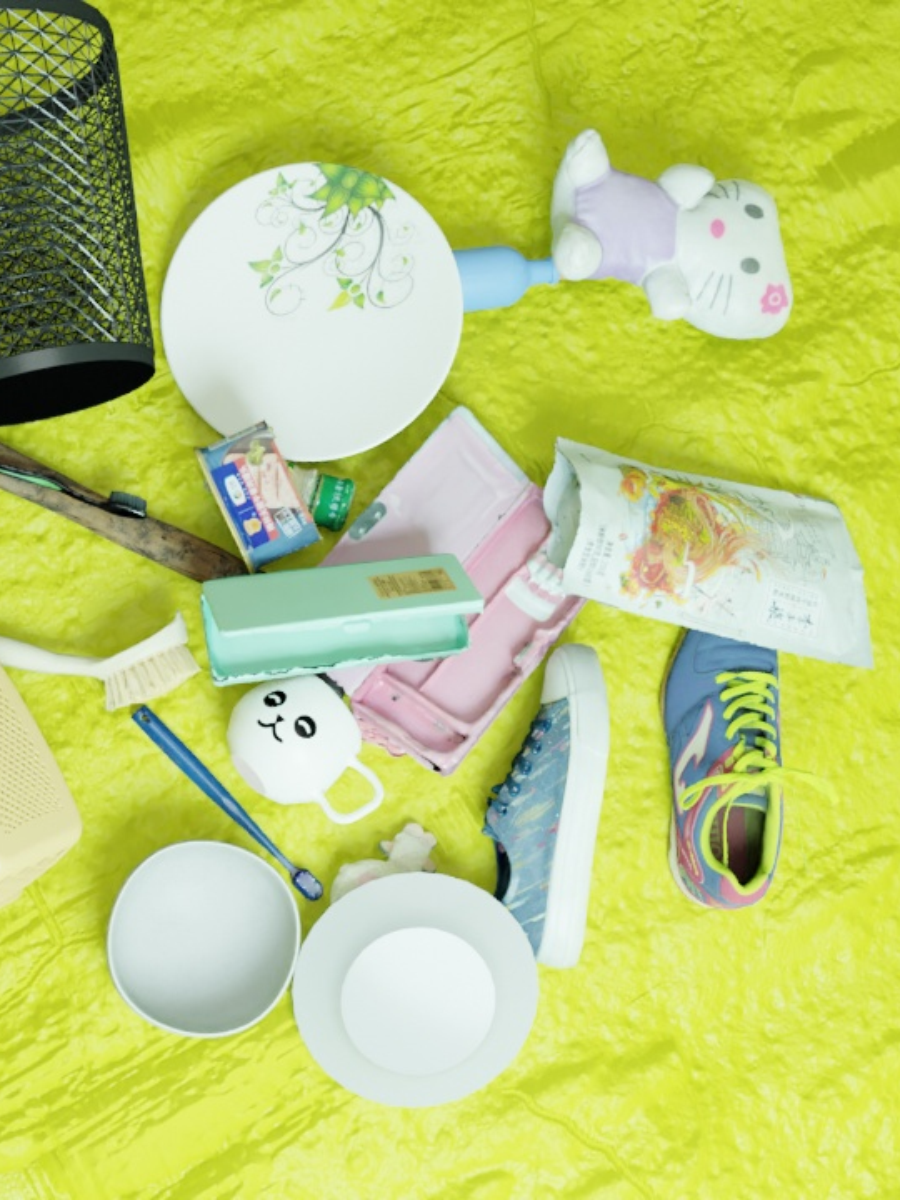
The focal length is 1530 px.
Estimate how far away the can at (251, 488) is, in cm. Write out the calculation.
Edge pixels: (229, 436), (286, 555)
Real size ≈ 9.4 cm
Apparent size = sqrt((286 - 229)^2 + (555 - 436)^2) = 132 px
Depth = focal length * real size / apparent size = 1530 * 9.4 / 132 = 109.0 cm
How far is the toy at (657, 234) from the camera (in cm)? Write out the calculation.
Edge pixels: (551, 202), (791, 281)
Real size ≈ 19.7 cm
Apparent size = sqrt((791 - 551)^2 + (281 - 202)^2) = 253 px
Depth = focal length * real size / apparent size = 1530 * 19.7 / 253 = 119.1 cm
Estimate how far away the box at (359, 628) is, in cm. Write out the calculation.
Edge pixels: (205, 634), (482, 598)
Real size ≈ 19.1 cm
Apparent size = sqrt((482 - 205)^2 + (634 - 598)^2) = 279 px
Depth = focal length * real size / apparent size = 1530 * 19.1 / 279 = 104.7 cm
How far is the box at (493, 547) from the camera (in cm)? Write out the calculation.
Edge pixels: (536, 483), (353, 713)
Real size ≈ 21.7 cm
Apparent size = sqrt((536 - 353)^2 + (713 - 483)^2) = 294 px
Depth = focal length * real size / apparent size = 1530 * 21.7 / 294 = 112.9 cm
